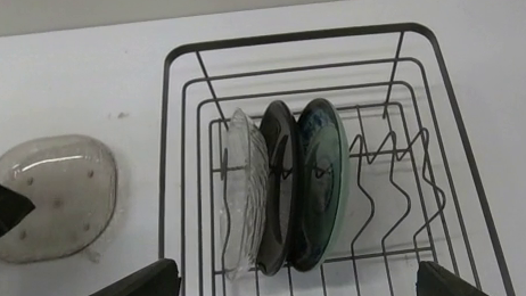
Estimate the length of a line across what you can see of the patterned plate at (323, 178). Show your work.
Physical size ≈ 13.3 cm
Edges: (315, 266), (326, 101)
Size in pixels = √((326 − 315)² + (266 − 101)²) = 165 px
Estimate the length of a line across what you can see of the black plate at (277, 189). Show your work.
Physical size ≈ 14.0 cm
Edges: (276, 271), (279, 100)
Size in pixels = √((279 − 276)² + (271 − 100)²) = 171 px
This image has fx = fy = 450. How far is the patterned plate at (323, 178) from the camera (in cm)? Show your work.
Distance from the camera = focal length × physical size ÷ size in pixels = 450 × 13.3 ÷ 165 = 36.3 cm
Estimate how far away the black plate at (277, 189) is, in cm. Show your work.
Distance from the camera = focal length × physical size ÷ size in pixels = 450 × 14.0 ÷ 171 = 36.8 cm
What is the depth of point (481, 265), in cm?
43.5
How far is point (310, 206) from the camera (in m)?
0.358
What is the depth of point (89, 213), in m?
0.463
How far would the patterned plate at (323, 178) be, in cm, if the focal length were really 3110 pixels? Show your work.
Distance from the camera = focal length × physical size ÷ size in pixels = 3110 × 13.3 ÷ 165 = 250.7 cm
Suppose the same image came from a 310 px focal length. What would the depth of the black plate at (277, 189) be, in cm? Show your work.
Distance from the camera = focal length × physical size ÷ size in pixels = 310 × 14.0 ÷ 171 = 25.4 cm
